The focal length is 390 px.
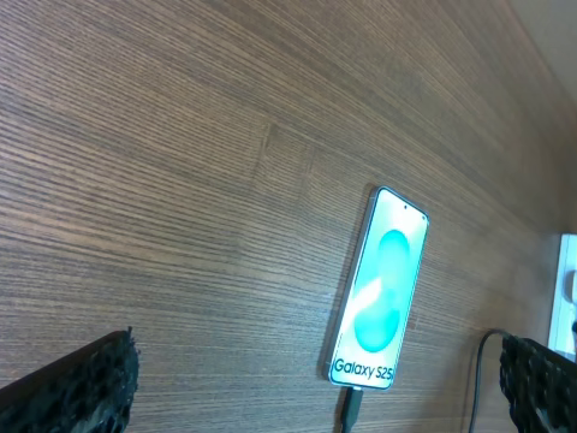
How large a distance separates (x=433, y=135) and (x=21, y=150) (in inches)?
11.88

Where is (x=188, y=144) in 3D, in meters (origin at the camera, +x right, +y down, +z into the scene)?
(-0.052, -0.038, 0.211)

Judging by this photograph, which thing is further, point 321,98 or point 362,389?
point 362,389

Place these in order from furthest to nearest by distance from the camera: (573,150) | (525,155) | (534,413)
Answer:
(573,150)
(525,155)
(534,413)

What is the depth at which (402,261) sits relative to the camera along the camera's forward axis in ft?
0.997

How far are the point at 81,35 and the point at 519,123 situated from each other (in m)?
0.470

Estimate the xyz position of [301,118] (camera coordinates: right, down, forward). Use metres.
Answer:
(0.009, -0.064, 0.255)

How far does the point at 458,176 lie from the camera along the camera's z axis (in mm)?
370

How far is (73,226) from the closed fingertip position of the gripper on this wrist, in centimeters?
13.6

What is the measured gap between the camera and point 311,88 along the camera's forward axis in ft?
0.853

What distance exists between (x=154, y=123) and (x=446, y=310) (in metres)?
0.303

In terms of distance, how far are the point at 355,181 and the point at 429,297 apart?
0.460 feet

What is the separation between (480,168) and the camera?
15.64 inches

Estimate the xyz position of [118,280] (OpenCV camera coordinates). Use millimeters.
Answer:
(-79, 30, 191)

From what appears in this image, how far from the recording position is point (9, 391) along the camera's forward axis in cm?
6.8

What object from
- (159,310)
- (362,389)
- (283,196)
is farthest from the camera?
(362,389)

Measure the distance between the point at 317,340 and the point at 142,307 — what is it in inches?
4.72

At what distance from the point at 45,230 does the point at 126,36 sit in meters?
0.097

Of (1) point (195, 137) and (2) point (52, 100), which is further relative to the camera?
(1) point (195, 137)

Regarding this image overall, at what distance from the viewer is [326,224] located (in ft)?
0.878

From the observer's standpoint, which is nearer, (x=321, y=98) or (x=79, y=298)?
(x=79, y=298)

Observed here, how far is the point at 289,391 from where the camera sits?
249mm

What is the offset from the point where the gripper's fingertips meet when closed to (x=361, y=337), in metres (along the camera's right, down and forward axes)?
(0.044, 0.053, 0.182)

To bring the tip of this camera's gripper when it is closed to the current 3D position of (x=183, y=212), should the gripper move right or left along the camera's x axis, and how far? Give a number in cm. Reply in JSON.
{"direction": "left", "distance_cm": 6.3}

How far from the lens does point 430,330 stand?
0.345m

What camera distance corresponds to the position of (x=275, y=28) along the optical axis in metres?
0.243

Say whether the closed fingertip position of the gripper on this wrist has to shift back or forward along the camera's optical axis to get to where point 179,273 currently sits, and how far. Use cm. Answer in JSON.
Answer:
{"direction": "forward", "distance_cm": 11.3}
